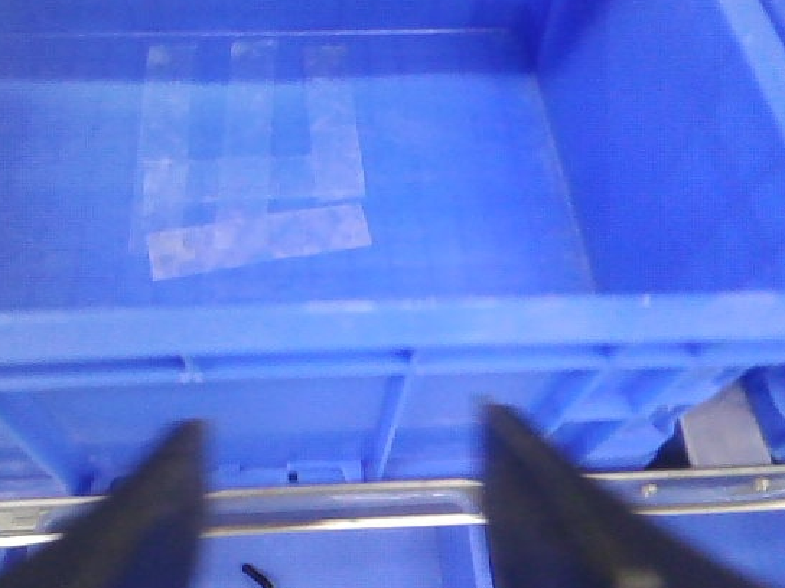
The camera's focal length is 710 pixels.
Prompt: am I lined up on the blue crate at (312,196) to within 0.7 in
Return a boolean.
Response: False

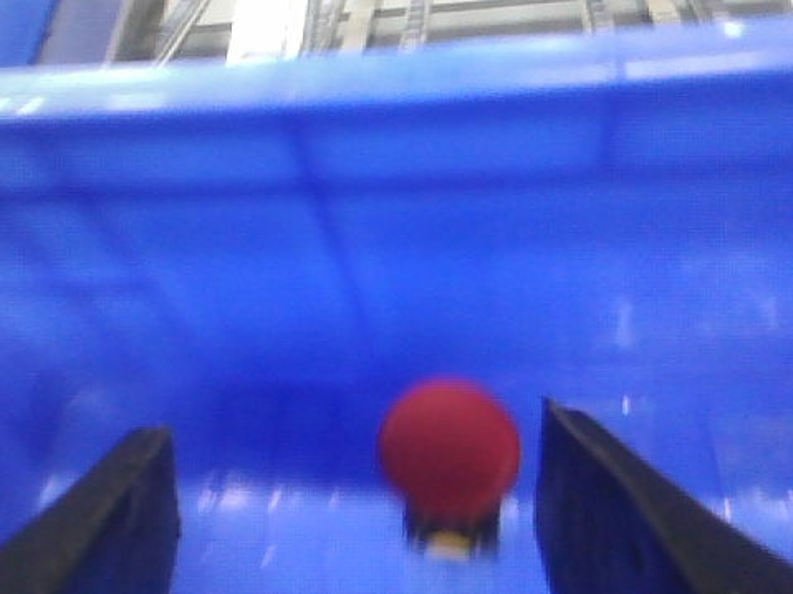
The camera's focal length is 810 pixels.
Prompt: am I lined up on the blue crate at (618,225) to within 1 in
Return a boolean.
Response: False

